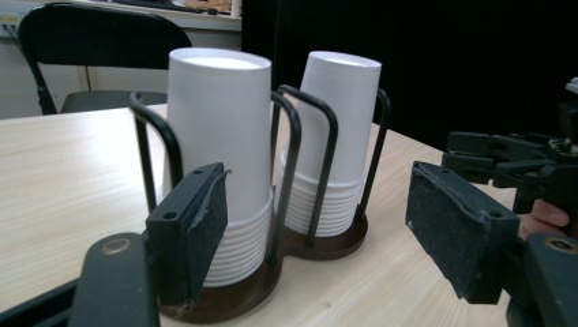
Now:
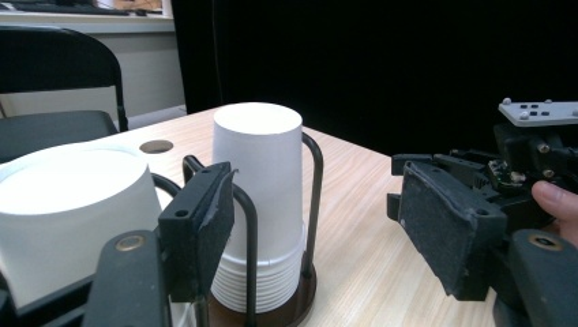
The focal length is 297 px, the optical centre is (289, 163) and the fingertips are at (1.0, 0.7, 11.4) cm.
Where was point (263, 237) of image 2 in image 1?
[336, 160]
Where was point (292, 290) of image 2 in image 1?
[347, 225]
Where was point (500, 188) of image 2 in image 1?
[558, 158]
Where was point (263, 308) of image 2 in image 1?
[323, 232]
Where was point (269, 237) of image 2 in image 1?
[341, 159]
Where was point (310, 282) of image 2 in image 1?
[361, 225]
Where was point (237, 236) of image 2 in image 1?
[315, 156]
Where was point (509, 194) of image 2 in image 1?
[565, 161]
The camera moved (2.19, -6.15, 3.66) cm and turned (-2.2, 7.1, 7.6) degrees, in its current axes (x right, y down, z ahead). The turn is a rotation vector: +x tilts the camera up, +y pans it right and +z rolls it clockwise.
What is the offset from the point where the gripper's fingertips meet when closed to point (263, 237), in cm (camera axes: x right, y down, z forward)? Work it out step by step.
In image 1: (336, 160)
Lens distortion: small
With the camera's turn undone = (336, 160) rotated by (2.2, -7.1, -7.6) degrees = (297, 145)
Disparity in y = 145 - 237 = -92 px
Pixels from centre = 145 - 163 = -18 px
Depth = (focal length * move down - pixels from centre * move ahead) / disparity = (297 * (-6.15) - (-18) * 3.66) / (-92) = (-1826.55 - (-65.88)) / (-92) = -1760.67 / (-92) = 19.1 cm
Right of the camera = (x - centre x) * depth / focal length = (263 - 289) * 19.1 / 297 = -1.7 cm
Down from the camera = (y - centre y) * depth / focal length = (237 - 163) * 19.1 / 297 = 4.8 cm
Offset = (right, down, depth) - fingertips = (-1.7, 4.8, 19.1) - (1.0, 0.7, 11.4) = (-2.7, 4.1, 7.7) cm
If I closed now, would that point be between the fingertips? no
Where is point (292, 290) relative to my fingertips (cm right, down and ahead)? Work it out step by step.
In image 1: (347, 225)
Lens distortion: small
With the camera's turn undone = (347, 225) rotated by (2.2, -7.1, -7.6) degrees = (316, 207)
Disparity in y = 207 - 290 = -83 px
Pixels from centre = 207 - 163 = 44 px
Depth = (focal length * move down - pixels from centre * move ahead) / disparity = (297 * (-6.15) - 44 * 3.66) / (-83) = (-1826.55 - 161.04) / (-83) = -1987.59 / (-83) = 23.9 cm
Right of the camera = (x - centre x) * depth / focal length = (292 - 289) * 23.9 / 297 = 0.2 cm
Down from the camera = (y - centre y) * depth / focal length = (290 - 163) * 23.9 / 297 = 10.2 cm
Offset = (right, down, depth) - fingertips = (0.2, 10.2, 23.9) - (1.0, 0.7, 11.4) = (-0.8, 9.5, 12.5) cm
If I closed now, would that point be between the fingertips? no
